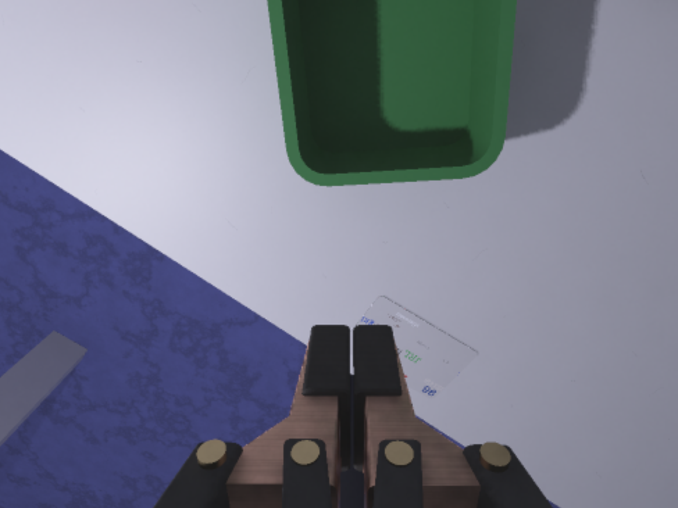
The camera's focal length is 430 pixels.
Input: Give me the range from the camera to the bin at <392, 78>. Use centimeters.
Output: 23.0
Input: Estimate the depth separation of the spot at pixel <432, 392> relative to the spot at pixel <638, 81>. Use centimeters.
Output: 9.8
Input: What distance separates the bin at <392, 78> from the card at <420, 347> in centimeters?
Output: 18.2
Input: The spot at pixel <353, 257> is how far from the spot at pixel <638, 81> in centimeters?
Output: 18.5
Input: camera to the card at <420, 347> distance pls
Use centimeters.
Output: 30.6
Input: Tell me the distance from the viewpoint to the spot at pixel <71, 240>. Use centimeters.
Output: 130.4
